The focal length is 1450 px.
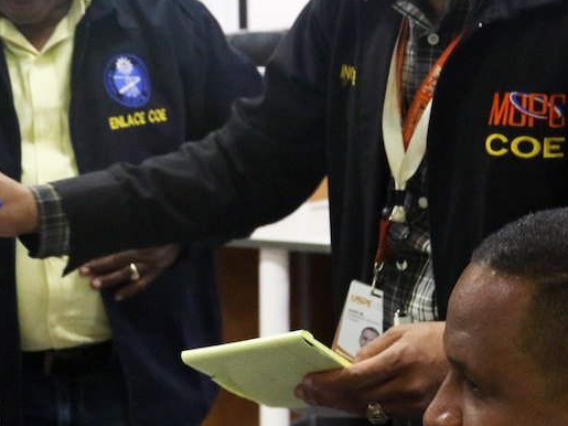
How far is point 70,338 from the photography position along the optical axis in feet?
6.86

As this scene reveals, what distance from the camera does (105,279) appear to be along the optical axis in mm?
2060

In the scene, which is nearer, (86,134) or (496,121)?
(496,121)

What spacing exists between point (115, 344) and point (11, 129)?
0.35 m

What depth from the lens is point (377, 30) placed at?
1.80m

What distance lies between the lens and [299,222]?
4.11 meters

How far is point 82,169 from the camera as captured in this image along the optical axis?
211 cm

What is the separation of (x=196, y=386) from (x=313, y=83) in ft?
1.80

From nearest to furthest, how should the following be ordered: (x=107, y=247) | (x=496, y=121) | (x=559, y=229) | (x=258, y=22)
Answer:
(x=559, y=229), (x=496, y=121), (x=107, y=247), (x=258, y=22)

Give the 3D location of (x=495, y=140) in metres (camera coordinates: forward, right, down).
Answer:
(1.61, 0.23, -0.08)

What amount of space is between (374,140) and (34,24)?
656 mm

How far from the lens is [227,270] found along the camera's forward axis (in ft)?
13.9

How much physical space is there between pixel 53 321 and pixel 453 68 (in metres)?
0.77

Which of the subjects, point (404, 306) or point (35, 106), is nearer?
point (404, 306)

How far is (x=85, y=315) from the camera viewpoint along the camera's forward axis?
6.91 ft

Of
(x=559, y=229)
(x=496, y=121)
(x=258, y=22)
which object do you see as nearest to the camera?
(x=559, y=229)

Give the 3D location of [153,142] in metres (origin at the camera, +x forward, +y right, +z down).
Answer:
(2.19, -0.20, -0.11)

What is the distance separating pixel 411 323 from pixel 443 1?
381 millimetres

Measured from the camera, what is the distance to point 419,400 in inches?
62.4

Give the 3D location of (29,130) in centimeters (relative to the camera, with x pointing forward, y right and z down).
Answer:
(213, -38, -12)

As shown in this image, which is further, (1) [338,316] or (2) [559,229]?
(1) [338,316]

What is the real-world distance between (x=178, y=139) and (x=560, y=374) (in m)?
1.16

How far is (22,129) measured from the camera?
6.99 ft
